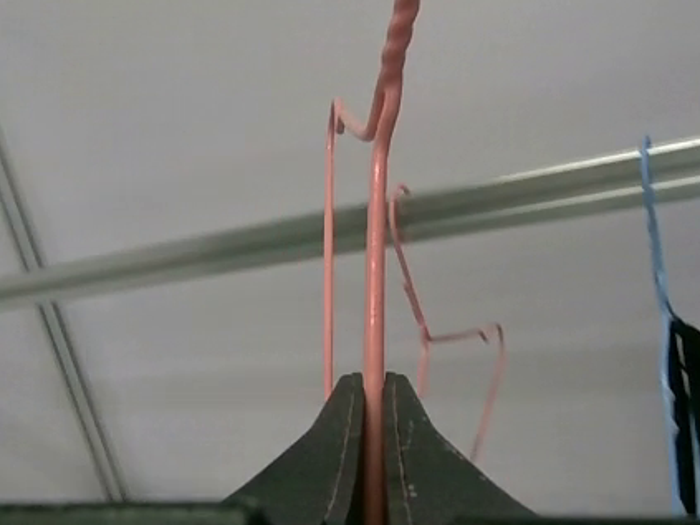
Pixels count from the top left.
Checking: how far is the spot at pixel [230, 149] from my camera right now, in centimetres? 84.9 centimetres or so.
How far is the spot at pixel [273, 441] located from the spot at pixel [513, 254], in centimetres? Somewhere around 45.9 centimetres.
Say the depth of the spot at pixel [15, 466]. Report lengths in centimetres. 97.2 centimetres or so.
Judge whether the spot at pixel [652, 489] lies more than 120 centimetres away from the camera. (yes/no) no
